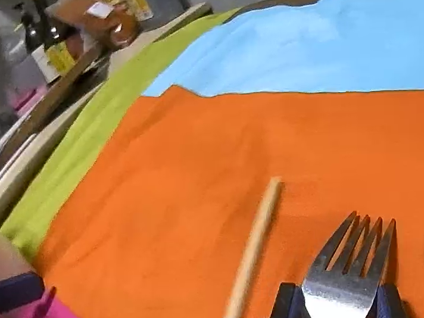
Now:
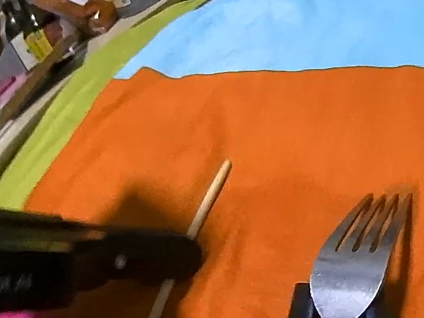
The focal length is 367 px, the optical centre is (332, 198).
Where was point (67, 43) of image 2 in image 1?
[89, 56]
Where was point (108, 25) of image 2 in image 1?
[131, 39]
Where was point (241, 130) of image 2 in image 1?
[284, 155]
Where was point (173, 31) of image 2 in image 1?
[202, 47]
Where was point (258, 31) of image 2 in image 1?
[292, 49]
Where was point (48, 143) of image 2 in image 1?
[74, 161]
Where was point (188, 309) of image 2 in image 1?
out of view
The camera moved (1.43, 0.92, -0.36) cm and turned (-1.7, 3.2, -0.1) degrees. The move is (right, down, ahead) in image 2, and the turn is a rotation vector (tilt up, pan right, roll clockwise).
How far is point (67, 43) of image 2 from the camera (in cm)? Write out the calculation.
Match in image 1: (89, 56)
Lens distortion: too large to triangulate
Depth by eye ~ 43.7 cm
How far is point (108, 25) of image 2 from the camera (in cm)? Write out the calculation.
Match in image 1: (131, 39)
Lens distortion: too large to triangulate
Depth by eye ~ 61.9 cm
